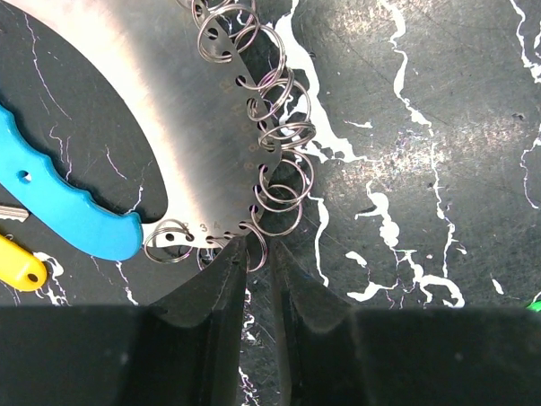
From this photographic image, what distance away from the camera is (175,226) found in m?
0.166

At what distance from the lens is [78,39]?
13.4cm

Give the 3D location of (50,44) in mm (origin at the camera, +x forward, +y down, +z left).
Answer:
(138, -64, 88)

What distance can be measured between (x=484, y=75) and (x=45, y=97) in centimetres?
17.8

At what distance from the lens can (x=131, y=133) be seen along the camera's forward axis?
15.0cm

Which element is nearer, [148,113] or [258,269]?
[148,113]

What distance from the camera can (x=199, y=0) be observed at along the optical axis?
0.415 ft

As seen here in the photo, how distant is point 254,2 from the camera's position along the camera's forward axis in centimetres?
12.9

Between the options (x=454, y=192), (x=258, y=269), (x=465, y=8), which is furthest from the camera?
(x=258, y=269)

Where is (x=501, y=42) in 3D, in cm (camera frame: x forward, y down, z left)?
(12.9, -5.9, -8.4)

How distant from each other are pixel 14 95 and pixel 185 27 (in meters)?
0.083

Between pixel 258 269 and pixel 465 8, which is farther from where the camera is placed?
pixel 258 269

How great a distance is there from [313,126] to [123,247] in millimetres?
108

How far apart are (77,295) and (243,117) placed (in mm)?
135

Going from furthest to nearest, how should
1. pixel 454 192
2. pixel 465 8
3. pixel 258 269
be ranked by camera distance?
pixel 258 269 → pixel 454 192 → pixel 465 8

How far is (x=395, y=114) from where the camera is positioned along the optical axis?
0.464 feet

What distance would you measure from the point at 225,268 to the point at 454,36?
117 mm

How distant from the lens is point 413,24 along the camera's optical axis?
129 mm

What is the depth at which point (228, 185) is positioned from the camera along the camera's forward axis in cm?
15.4

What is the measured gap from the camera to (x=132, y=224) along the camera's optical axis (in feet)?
0.542

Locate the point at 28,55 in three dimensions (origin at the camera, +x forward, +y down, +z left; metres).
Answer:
(0.140, -0.060, 0.099)

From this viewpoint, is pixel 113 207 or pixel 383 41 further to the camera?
pixel 113 207

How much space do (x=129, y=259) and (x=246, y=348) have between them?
0.081m
